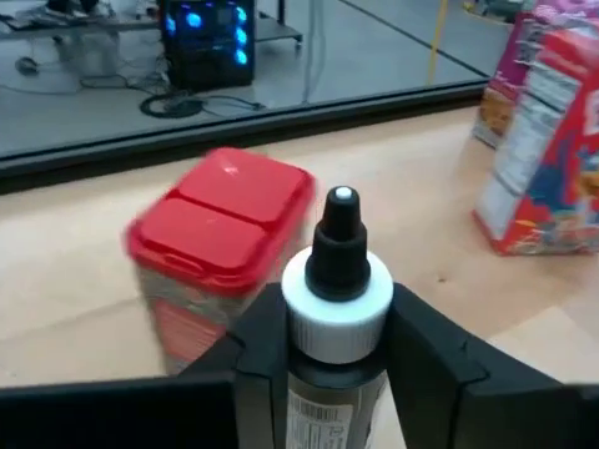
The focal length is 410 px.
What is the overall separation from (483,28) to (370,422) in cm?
360.3

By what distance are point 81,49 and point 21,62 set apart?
0.328 meters

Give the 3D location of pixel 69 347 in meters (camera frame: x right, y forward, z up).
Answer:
(-0.105, 0.182, -0.056)

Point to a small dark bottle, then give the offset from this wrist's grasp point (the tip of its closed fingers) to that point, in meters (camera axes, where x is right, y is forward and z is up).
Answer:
[332, 311], offset (-0.003, -0.021, 0.001)

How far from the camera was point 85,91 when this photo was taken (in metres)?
2.009

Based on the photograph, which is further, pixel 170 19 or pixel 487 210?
pixel 170 19

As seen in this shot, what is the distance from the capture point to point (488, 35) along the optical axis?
116.30 inches

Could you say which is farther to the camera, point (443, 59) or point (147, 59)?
point (443, 59)

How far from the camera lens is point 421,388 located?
7.5 cm

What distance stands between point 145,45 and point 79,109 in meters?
0.764

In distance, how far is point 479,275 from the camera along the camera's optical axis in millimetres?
220

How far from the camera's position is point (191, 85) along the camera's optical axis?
7.022 ft

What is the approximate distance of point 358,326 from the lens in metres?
0.088

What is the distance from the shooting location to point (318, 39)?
2690 millimetres

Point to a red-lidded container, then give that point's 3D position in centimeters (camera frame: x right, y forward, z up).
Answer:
(214, 255), at (-2.8, 13.3, -1.0)

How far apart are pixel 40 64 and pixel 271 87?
4.202ft

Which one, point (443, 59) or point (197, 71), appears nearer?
point (197, 71)

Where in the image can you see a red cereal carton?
(577, 137)

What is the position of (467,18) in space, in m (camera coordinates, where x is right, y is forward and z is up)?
(1.334, 3.206, 1.642)

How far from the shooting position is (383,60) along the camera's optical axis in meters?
2.492
